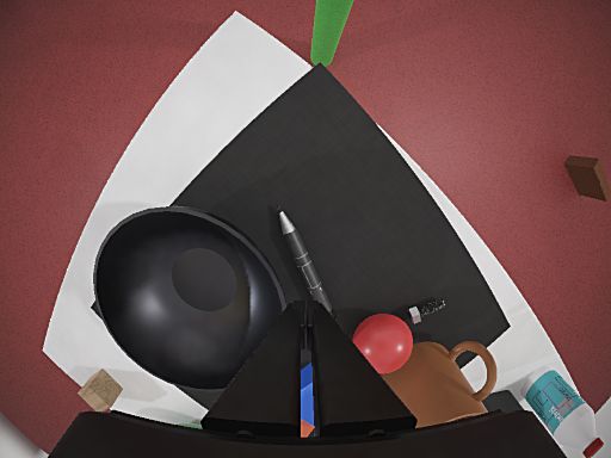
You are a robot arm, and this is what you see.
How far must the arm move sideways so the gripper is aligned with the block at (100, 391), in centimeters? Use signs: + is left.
+25.8
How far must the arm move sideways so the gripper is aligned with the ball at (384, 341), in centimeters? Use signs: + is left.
-6.7
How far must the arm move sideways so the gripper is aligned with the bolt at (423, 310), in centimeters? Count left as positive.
-11.6
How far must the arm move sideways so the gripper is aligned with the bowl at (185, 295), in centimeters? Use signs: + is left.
+11.4
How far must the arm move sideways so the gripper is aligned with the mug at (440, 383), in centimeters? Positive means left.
-12.3
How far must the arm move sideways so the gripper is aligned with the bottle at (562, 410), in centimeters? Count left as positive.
-34.5
